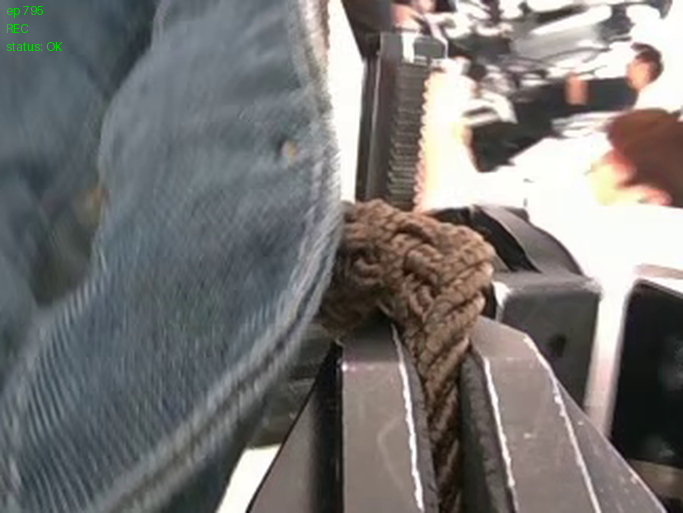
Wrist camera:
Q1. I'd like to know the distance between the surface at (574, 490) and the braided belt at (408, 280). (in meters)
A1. Approximately 0.028 metres

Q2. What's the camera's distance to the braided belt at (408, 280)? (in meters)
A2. Approximately 0.085 metres

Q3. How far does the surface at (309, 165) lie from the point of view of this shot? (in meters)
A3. Approximately 0.099 metres

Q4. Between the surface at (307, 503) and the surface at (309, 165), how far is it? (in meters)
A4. Approximately 0.043 metres

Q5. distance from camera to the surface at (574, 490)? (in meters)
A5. Approximately 0.065 metres

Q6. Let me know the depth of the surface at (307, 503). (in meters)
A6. Approximately 0.069 metres

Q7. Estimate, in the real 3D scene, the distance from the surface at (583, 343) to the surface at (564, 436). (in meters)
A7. Approximately 0.090 metres

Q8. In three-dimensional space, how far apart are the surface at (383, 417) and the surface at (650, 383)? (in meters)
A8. Approximately 0.090 metres

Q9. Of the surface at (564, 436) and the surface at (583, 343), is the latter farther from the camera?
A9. Yes

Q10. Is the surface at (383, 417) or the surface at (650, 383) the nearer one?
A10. The surface at (383, 417)

